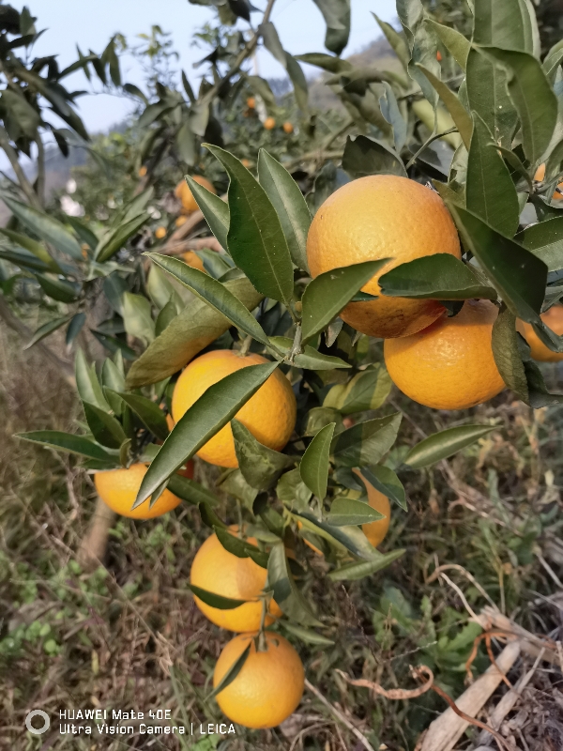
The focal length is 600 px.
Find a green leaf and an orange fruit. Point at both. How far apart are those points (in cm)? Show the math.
Green leaf: pixel (256, 232), depth ~ 29.8 cm
Orange fruit: pixel (380, 237), depth ~ 28.9 cm
Offset in the image plane ~ 6.0 cm
Depth offset = 29.8 - 28.9 = 0.9 cm
Straight-line distance = sqrt(offset in the image plane**2 + depth offset**2) = sqrt(6.0**2 + 0.9**2) = 6.1 cm
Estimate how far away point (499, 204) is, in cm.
27.1
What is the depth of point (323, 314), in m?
0.282
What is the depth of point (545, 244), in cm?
29.9
